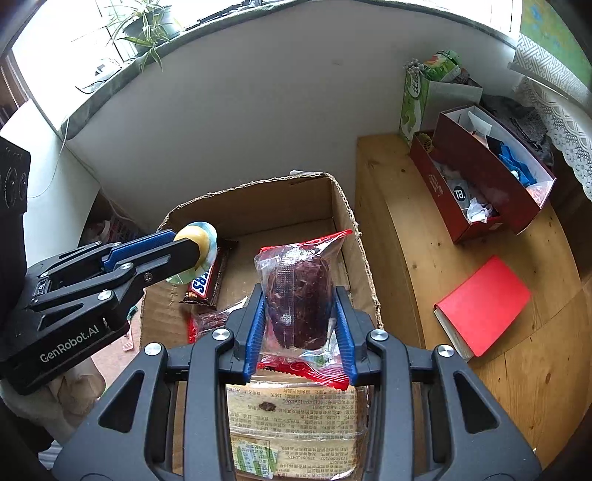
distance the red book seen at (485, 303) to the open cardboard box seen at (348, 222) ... 40.1 centimeters
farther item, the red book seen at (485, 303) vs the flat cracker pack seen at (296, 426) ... The red book
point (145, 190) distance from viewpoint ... 71.9 centimeters
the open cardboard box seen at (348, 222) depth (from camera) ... 16.2 centimeters
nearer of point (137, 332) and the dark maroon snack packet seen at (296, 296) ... The dark maroon snack packet seen at (296, 296)
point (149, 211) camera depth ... 82.7 centimeters
